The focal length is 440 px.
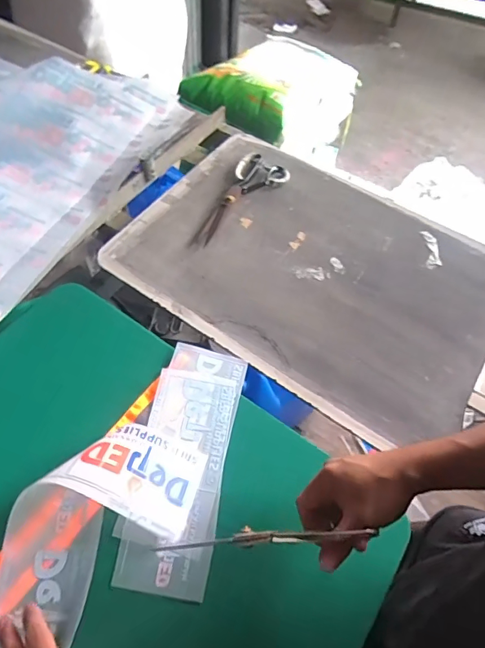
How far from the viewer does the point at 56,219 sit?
69.7 centimetres

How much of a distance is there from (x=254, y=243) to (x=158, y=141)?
28.6 centimetres

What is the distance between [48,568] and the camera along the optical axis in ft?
1.527

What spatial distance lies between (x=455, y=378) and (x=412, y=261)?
0.204 meters

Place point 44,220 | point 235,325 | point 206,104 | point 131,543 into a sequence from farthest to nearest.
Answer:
1. point 206,104
2. point 44,220
3. point 235,325
4. point 131,543

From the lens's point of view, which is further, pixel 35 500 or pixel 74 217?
pixel 74 217

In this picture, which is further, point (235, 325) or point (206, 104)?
point (206, 104)

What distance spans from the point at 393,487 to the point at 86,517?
326mm

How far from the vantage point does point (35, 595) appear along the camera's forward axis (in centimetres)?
45.3

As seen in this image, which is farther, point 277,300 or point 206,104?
point 206,104

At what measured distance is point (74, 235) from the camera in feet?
2.237

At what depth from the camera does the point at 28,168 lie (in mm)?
749

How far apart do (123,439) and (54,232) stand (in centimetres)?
36.6

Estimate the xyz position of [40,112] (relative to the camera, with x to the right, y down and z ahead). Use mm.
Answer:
(-376, -395, 788)

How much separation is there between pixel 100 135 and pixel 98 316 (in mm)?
372

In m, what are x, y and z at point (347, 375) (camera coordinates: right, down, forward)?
(0.138, 0.067, 0.601)

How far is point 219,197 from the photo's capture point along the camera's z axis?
75.9cm

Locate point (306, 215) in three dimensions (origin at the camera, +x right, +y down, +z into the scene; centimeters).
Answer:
(10.8, -18.5, 74.8)

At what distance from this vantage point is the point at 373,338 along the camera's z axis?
633 mm

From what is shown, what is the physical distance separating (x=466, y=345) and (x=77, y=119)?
76.0cm

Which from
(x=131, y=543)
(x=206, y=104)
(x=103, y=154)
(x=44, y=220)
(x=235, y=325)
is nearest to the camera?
(x=131, y=543)

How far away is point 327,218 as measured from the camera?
2.458ft

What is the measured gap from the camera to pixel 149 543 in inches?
19.17
